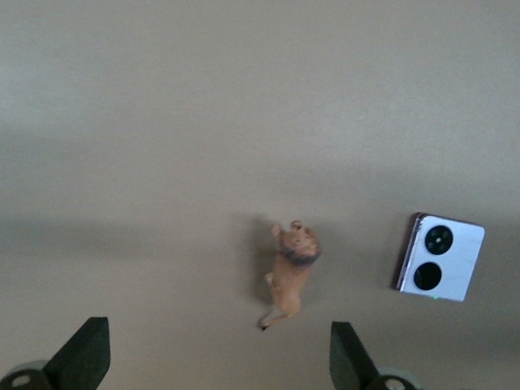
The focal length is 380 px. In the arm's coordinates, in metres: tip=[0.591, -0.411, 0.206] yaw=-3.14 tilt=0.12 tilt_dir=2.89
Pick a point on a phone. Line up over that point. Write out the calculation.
Phone: at (439, 258)
Spot straight below the gripper: (208, 240)
Error right in the image ~ 0.235 m
Error up in the image ~ -0.026 m
Image right, in the arm's axes = (cos(yaw), sin(yaw)) = (cos(-3.14), sin(-3.14)) = (-1.000, -0.002)
Image up, in the arm's axes = (-sin(yaw), cos(yaw)) = (0.002, -1.000)
Move = error right * image right + error up * image up = 0.235 * (-1.000, -0.002) + (-0.026) * (0.002, -1.000) = (-0.235, 0.026) m
New position = tip + move = (0.591, -0.411) + (-0.235, 0.026) = (0.356, -0.385) m
Distance to move = sqrt((-0.235)**2 + 0.026**2) = 0.236 m
Already lined up (within 0.02 m)? 0.236 >= 0.02, so no
